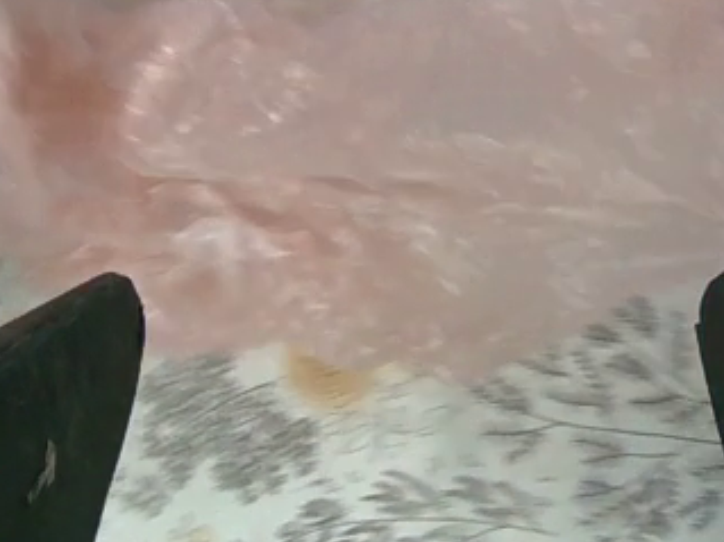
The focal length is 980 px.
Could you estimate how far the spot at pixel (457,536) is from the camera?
It's 37.7 centimetres away.

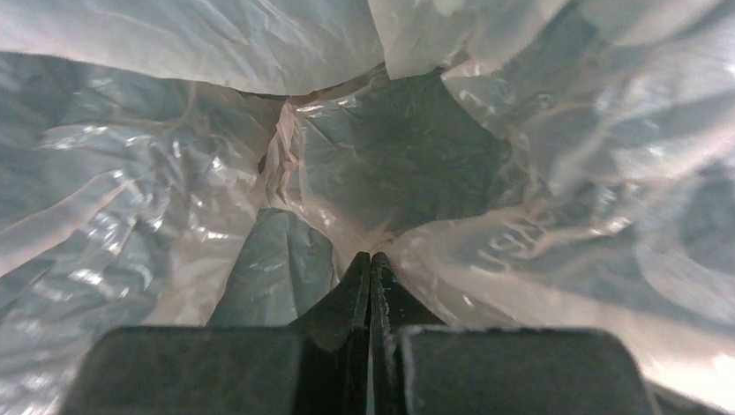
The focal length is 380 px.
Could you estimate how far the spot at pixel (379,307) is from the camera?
It's 8.9 centimetres away.

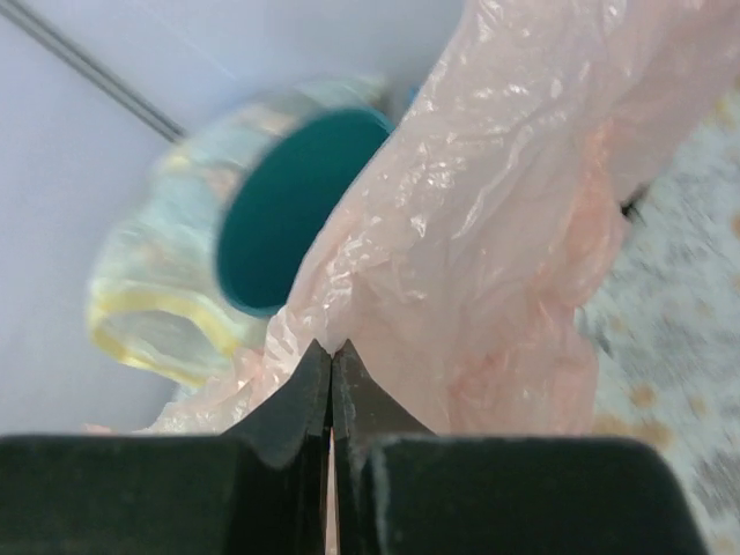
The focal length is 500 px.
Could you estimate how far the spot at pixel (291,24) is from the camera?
It's 71.1 centimetres away.

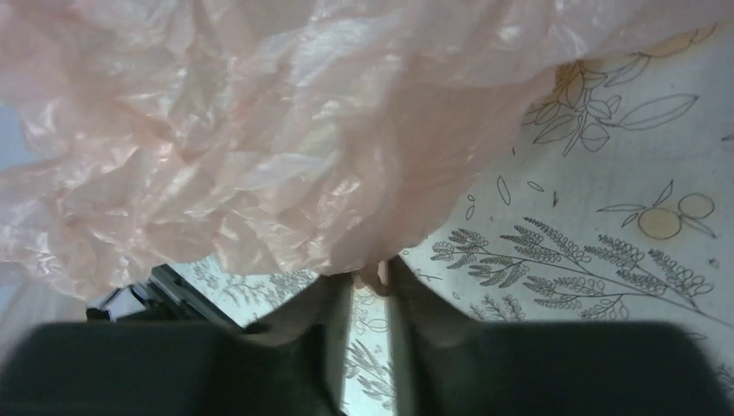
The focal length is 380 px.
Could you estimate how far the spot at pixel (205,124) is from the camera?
It's 11.1 centimetres away.

